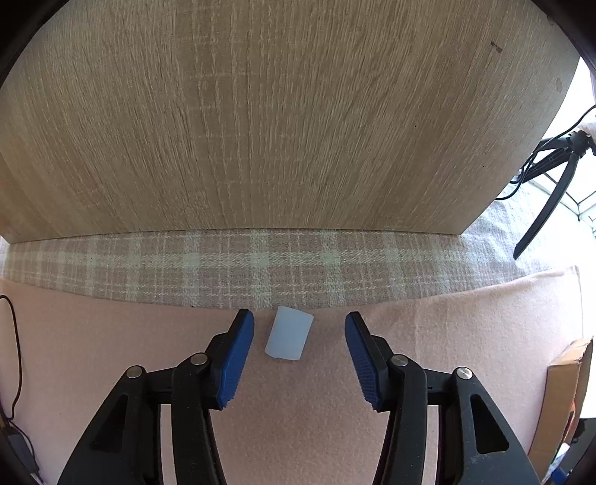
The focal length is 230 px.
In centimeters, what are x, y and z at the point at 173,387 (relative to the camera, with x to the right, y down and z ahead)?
(-4.1, 4.4, 5.8)

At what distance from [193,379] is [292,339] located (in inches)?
2.79

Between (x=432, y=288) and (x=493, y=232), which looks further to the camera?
(x=493, y=232)

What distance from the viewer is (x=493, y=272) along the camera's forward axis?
16.3cm

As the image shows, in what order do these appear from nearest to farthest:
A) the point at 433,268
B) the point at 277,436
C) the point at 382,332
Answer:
the point at 277,436 → the point at 382,332 → the point at 433,268

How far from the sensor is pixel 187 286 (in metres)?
0.129

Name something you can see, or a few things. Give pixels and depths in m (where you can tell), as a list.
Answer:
- checked cloth (186, 265): 0.133 m
- pink felt mat (111, 335): 0.109 m
- wooden board (279, 111)
- small white block (288, 338): 0.126 m

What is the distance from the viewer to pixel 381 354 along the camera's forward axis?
81 mm

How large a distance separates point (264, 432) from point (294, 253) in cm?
11.5

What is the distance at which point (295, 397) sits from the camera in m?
0.115

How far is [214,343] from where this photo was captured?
8.8 cm

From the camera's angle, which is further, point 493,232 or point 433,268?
point 493,232

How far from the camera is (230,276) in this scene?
0.134m

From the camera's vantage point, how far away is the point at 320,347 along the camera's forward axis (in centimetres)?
12.7

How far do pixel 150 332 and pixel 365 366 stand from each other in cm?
12.5

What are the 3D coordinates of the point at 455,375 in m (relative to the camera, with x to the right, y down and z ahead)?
(0.058, 0.045, 0.061)

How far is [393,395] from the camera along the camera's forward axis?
0.204 ft
